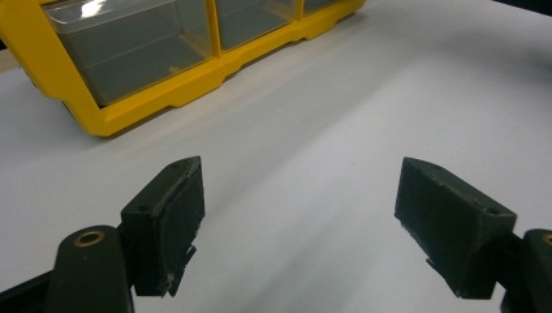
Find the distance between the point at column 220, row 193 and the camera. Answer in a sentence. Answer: It's roughly 8.6 inches from the lens.
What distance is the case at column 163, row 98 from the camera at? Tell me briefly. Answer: About 9.9 inches.
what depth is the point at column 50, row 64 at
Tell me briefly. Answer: About 7.0 inches.
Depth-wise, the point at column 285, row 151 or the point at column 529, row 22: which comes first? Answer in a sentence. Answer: I'd say the point at column 285, row 151.
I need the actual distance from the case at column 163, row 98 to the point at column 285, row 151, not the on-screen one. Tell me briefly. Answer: Looks like 4.7 inches.
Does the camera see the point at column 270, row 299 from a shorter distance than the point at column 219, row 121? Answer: yes
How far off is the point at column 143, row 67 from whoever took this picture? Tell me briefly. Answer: Around 9.2 inches.
